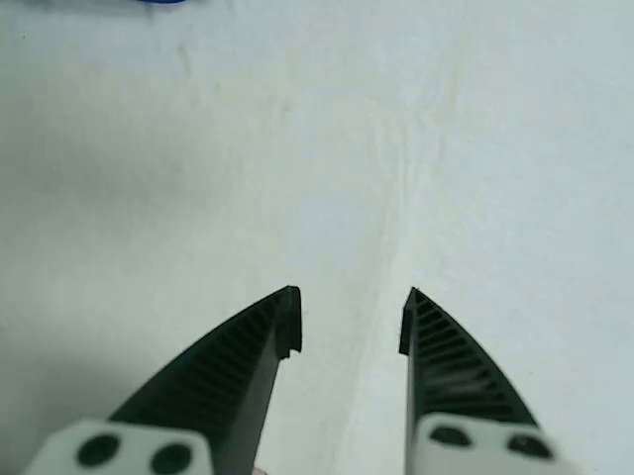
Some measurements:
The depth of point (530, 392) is 10.3 in.
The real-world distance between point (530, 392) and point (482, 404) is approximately 8.1 in.
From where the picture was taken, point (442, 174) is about 10.0 in away.
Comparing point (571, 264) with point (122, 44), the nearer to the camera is point (122, 44).
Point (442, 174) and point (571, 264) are 3.9 in apart.
